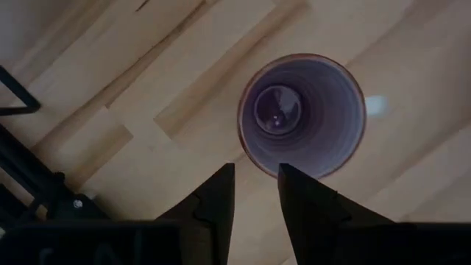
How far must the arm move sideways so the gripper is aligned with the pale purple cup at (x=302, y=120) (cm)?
Probably 5.2cm right.
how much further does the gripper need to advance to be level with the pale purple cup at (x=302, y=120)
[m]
0.123m.
